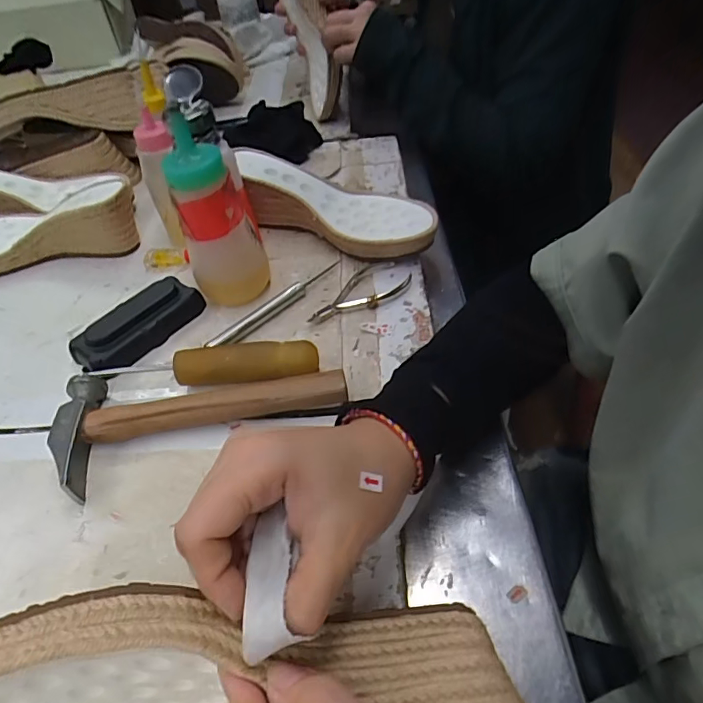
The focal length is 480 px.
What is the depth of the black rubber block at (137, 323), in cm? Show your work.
Edges: (82, 369), (196, 289)
True span ≈ 11.6 cm
Span in the image = sqrt((196 - 82)^2 + (369 - 289)^2) = 139 px
Depth = focal length * true span / span in the image = 480 * 11.6 / 139 = 40.1 cm
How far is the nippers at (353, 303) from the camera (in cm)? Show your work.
Edges: (314, 323), (410, 273)
True span ≈ 9.4 cm
Span in the image = sqrt((410 - 314)^2 + (323 - 273)^2) = 108 px
Depth = focal length * true span / span in the image = 480 * 9.4 / 108 = 41.8 cm
